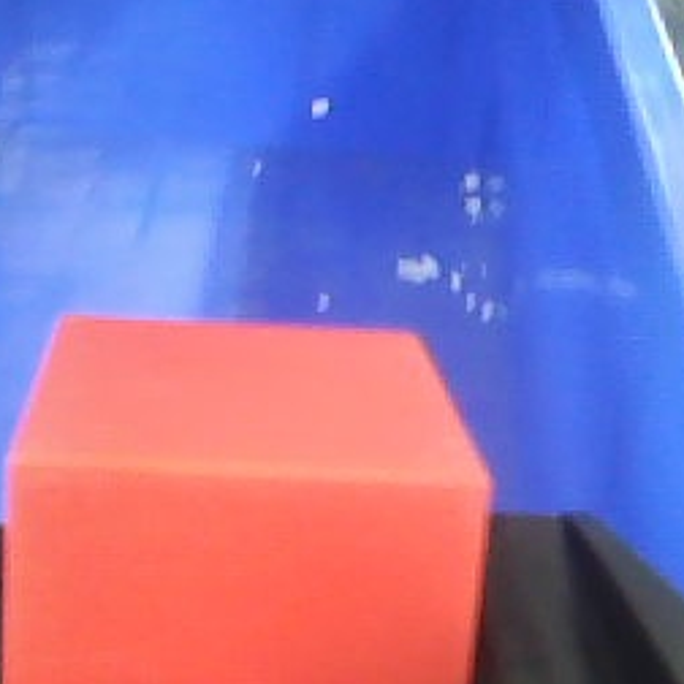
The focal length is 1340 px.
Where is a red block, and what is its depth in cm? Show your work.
Pixel: (245, 593)
Opposite edges: (3, 590), (481, 611)
Size in pixels = sqrt((481 - 3)^2 + (611 - 590)^2) = 478 px
Actual size ≈ 3.5 cm
Distance from the camera = focal length * actual size / size in pixels = 1340 * 3.5 / 478 = 9.8 cm
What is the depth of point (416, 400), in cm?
10.7
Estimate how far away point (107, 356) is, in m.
0.11
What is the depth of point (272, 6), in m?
0.62
